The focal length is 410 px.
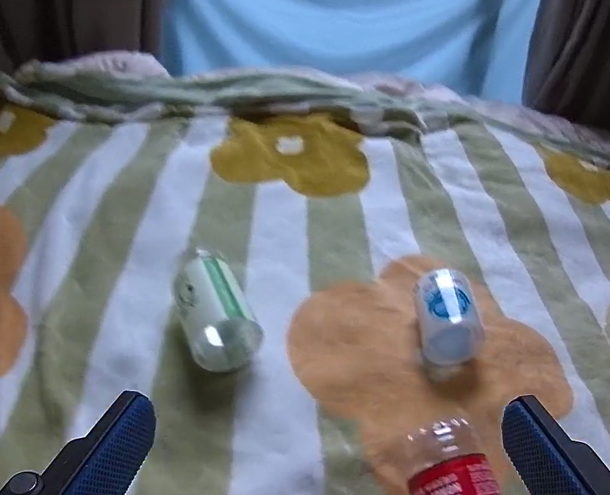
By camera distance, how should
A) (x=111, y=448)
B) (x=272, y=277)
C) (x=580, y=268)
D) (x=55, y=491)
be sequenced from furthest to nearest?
(x=580, y=268)
(x=272, y=277)
(x=111, y=448)
(x=55, y=491)

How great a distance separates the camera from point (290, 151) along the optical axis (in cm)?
63.2

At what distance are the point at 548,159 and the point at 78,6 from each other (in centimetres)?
108.4

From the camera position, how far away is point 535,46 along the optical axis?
3.208 feet

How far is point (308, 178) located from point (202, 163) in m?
0.155

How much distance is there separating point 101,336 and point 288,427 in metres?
0.199

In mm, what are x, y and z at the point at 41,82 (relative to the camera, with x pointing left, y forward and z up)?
(509, 633, 325)

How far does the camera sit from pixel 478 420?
1.028ft

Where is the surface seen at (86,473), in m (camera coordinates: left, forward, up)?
(0.051, 0.073, -0.049)

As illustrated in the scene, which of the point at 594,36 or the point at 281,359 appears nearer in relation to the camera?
the point at 281,359

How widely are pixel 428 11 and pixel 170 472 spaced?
4.029 ft

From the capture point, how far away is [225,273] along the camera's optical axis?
0.365 metres

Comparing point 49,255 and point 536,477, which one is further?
point 49,255

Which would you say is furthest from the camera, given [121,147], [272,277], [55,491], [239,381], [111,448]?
[121,147]

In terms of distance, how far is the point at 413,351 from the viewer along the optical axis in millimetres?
374

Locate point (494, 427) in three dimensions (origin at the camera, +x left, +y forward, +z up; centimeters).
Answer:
(-16.4, 30.6, -15.5)

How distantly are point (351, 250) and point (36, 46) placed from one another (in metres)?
1.025

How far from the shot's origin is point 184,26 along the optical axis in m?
1.041

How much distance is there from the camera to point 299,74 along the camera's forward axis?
781mm

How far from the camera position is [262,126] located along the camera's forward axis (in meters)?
0.693

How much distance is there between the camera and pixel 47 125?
0.616 metres

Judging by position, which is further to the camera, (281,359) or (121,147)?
(121,147)

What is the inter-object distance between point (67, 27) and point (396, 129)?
0.857 m
